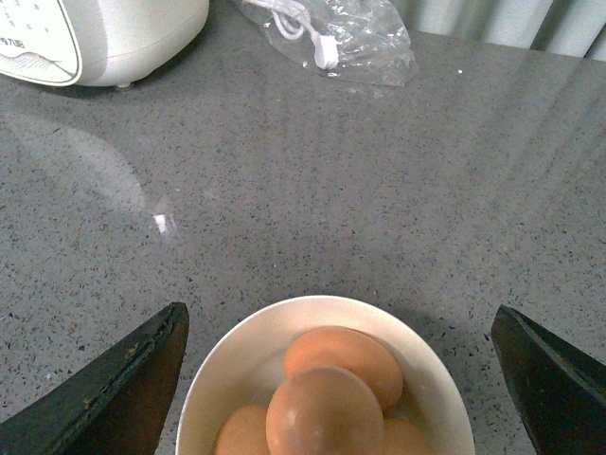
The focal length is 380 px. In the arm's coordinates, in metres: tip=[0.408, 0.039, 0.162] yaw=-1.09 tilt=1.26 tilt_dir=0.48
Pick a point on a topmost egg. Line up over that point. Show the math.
Topmost egg: at (339, 346)
Going straight down, the gripper lands at: (325, 372)
Offset right in the picture ≈ 0.009 m
Offset up in the picture ≈ 0.026 m
Picture right, in the arm's axes = (cos(yaw), sin(yaw)) = (cos(-1.09), sin(-1.09)) = (0.462, -0.887)
Picture up, in the arm's axes = (-sin(yaw), cos(yaw)) = (0.887, 0.462)
Move = offset right * picture right + offset up * picture up = 0.009 * (0.462, -0.887) + 0.026 * (0.887, 0.462) = (0.027, 0.004) m
Goal = tip + move = (0.408, 0.039) + (0.027, 0.004) = (0.435, 0.043) m
Length of the move = sqrt(0.027^2 + 0.004^2) = 0.027 m
Lined up before moving (within 0.02 m)? 0.027 >= 0.02, so no
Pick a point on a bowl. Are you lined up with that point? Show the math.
Bowl: at (240, 373)
Going straight down, the gripper lands at: (325, 372)
Offset right in the picture ≈ -0.036 m
Offset up in the picture ≈ 0.017 m
Picture right, in the arm's axes = (cos(yaw), sin(yaw)) = (cos(-1.09), sin(-1.09)) = (0.462, -0.887)
Picture up, in the arm's axes = (-sin(yaw), cos(yaw)) = (0.887, 0.462)
Move = offset right * picture right + offset up * picture up = -0.036 * (0.462, -0.887) + 0.017 * (0.887, 0.462) = (-0.002, 0.040) m
Goal = tip + move = (0.408, 0.039) + (-0.002, 0.040) = (0.406, 0.079) m
Length of the move = sqrt((-0.002)^2 + 0.040^2) = 0.040 m
Lined up (within 0.02 m)? 0.040 >= 0.02, so no
